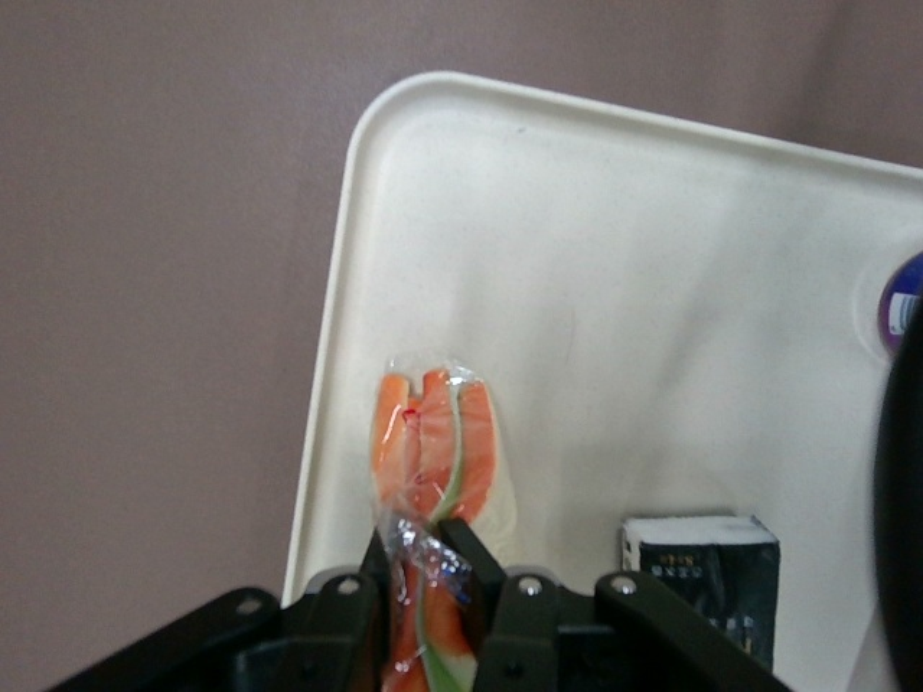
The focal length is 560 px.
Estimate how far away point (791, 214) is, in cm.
20.8
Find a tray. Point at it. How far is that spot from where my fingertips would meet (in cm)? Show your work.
Where the fingertips would meet: at (432, 537), depth: about 15.5 cm
Tray: at (658, 284), depth: about 21.2 cm
Ahead = object depth - fingertip depth = 21.2 - 15.5 = 5.7 cm
Right of the fingertips: about 8.2 cm
Down from the fingertips: about -7.7 cm
Straight-line distance = sqrt(ahead^2 + right^2 + down^2) = sqrt(5.7^2 + 8.2^2 + (-7.7)^2) = 12.6 cm
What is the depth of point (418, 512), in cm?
14.9
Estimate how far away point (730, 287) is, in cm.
21.2
